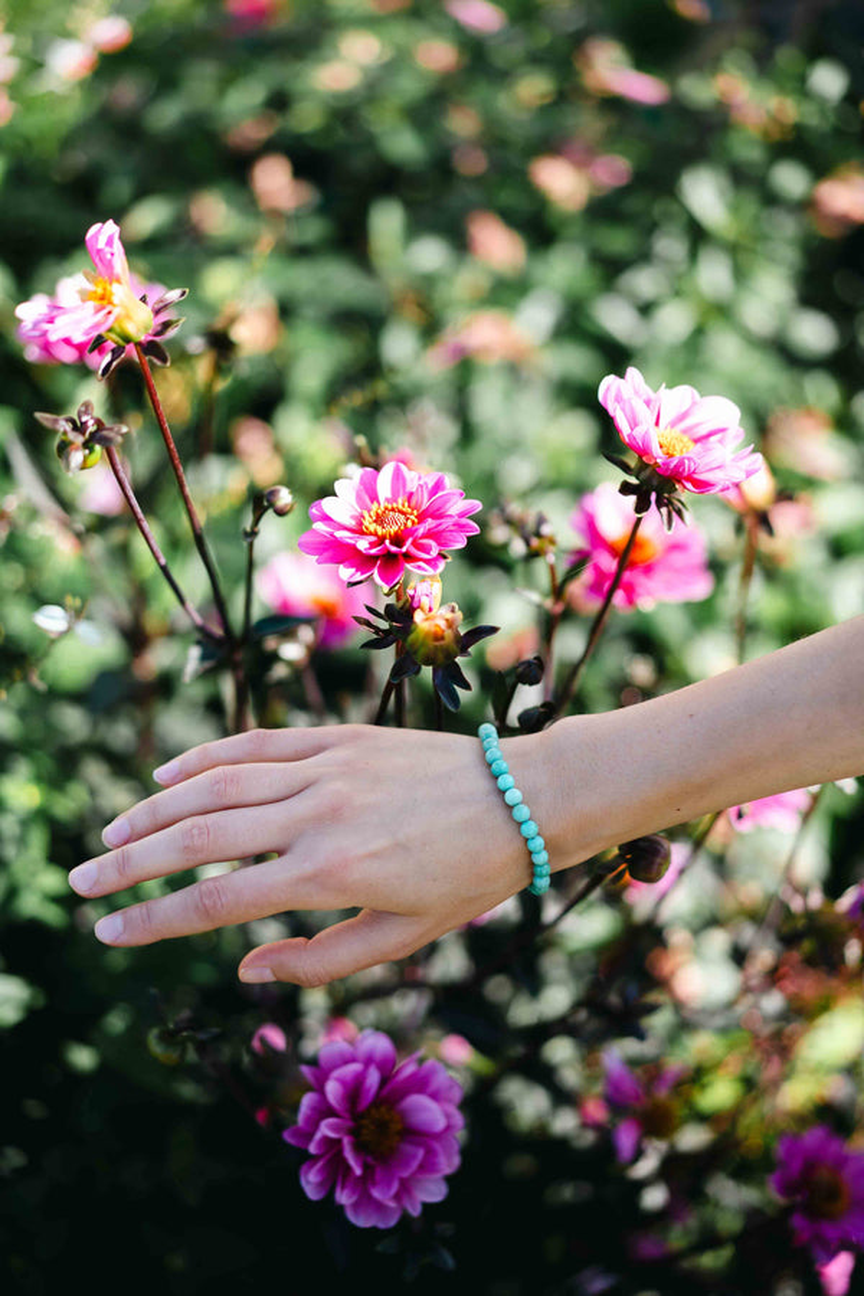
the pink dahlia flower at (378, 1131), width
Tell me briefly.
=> roughly 78 millimeters
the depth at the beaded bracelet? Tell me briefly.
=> 436 millimeters from the camera.
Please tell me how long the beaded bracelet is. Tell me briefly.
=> Maybe 62 millimeters.
